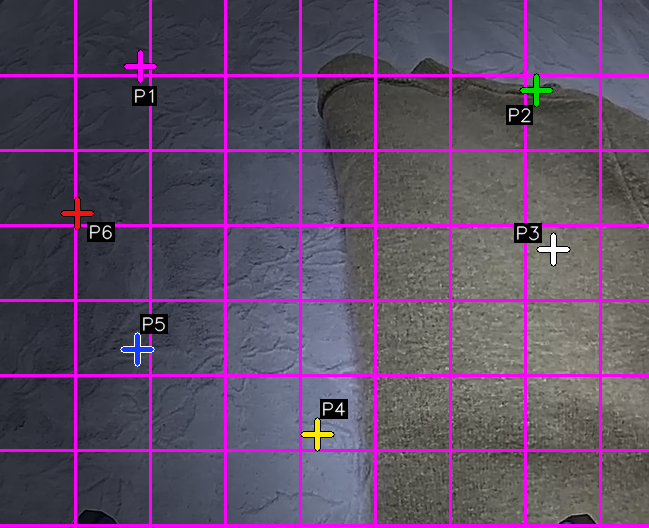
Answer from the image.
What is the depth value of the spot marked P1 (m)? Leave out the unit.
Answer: 0.350
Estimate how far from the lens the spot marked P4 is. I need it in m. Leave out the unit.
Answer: 0.234
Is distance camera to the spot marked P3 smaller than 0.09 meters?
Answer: no
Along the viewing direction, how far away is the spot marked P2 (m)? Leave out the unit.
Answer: 0.275
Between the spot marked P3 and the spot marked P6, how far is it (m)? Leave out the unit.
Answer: 0.273
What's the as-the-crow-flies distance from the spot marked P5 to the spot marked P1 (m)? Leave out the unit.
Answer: 0.218
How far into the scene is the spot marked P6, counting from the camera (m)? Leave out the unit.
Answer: 0.301
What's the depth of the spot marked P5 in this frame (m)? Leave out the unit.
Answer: 0.259
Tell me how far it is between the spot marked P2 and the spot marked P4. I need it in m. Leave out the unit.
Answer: 0.228
